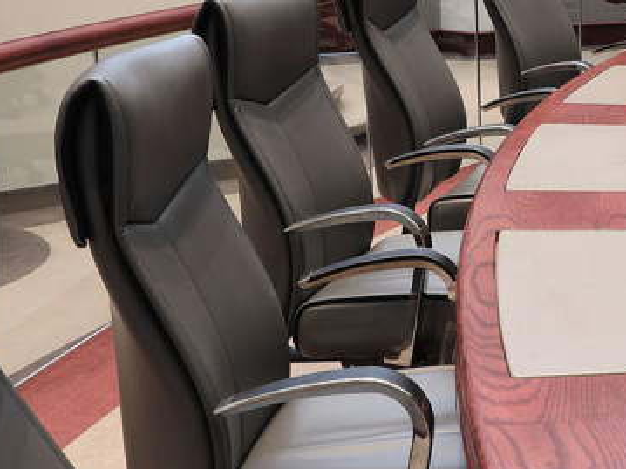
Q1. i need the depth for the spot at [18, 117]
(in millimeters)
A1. approx. 4032 millimeters

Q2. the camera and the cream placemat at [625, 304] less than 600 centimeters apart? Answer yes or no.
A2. yes

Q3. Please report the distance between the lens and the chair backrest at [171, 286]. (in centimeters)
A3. approx. 242 centimeters

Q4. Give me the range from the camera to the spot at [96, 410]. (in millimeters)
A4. approx. 4048 millimeters

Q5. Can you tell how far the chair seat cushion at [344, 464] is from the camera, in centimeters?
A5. approx. 261 centimeters

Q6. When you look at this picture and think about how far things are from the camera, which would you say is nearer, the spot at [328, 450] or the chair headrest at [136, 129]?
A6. the chair headrest at [136, 129]

